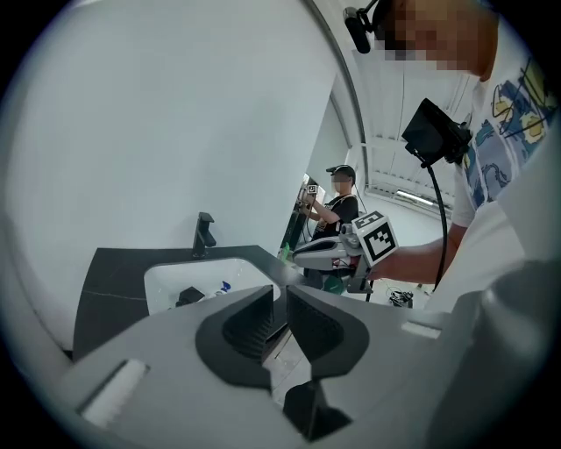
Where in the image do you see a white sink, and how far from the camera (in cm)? (162, 281), 34.9 cm
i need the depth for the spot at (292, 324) 9.4 cm, roughly.
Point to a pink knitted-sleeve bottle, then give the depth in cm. This image doesn't seem to have a pink knitted-sleeve bottle in it.
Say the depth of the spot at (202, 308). I'd say 6.4 cm.
